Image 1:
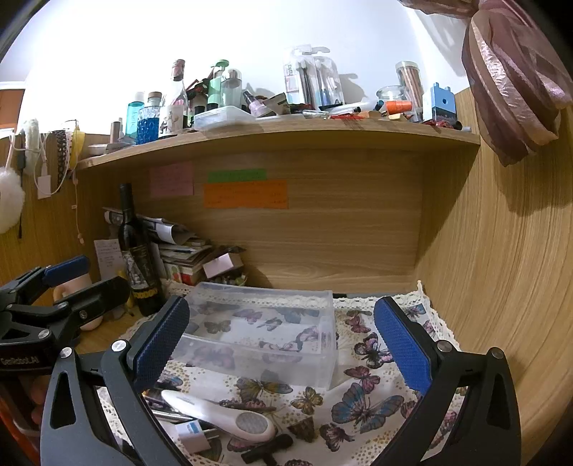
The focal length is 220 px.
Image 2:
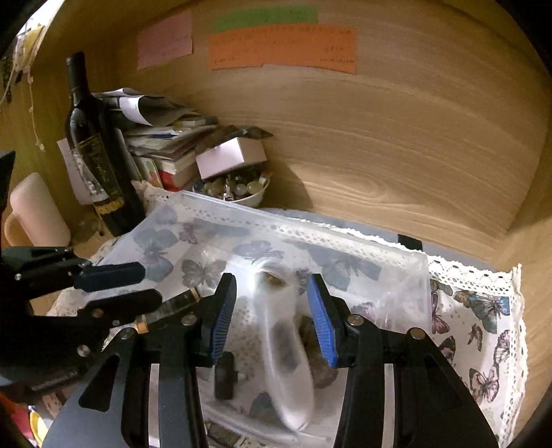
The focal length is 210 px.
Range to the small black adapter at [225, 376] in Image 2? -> 14.5 cm
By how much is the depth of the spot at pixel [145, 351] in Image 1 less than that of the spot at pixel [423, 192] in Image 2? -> 17.5 cm
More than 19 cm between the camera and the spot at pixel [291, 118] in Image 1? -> yes
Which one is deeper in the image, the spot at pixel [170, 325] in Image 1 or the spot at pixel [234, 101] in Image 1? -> the spot at pixel [234, 101] in Image 1
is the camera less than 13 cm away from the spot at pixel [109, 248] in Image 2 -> no
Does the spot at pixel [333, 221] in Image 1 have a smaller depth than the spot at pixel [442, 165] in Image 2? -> no
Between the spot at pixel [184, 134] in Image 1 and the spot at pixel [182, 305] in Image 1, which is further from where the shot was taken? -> the spot at pixel [184, 134] in Image 1
